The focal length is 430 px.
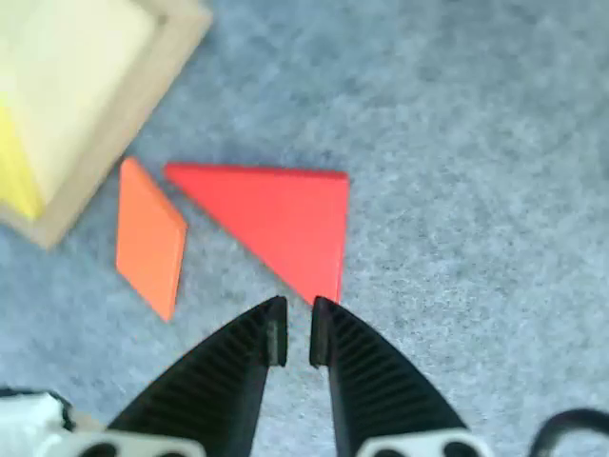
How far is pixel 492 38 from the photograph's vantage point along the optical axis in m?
0.141

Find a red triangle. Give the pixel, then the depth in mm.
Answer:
(277,220), 167 mm

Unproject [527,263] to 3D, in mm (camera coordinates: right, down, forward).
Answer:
(87, 14, 176)

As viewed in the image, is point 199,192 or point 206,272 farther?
point 206,272

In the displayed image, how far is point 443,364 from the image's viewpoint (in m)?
0.201

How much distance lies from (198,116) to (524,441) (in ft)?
0.723

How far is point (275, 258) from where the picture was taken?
17.5cm

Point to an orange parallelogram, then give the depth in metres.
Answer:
(148, 234), 0.174 metres

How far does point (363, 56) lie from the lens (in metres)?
0.146

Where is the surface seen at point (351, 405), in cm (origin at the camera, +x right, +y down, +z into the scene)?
(0.7, 3.6, 8.8)

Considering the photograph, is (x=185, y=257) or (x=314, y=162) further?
(x=185, y=257)

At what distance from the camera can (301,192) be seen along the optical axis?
0.161 m

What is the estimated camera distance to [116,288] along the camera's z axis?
0.645ft

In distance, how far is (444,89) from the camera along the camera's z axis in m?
0.149

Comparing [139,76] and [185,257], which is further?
[185,257]

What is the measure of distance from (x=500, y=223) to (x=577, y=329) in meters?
0.065

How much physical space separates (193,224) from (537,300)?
149mm

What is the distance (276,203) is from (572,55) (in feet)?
0.368

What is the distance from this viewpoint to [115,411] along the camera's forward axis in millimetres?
233
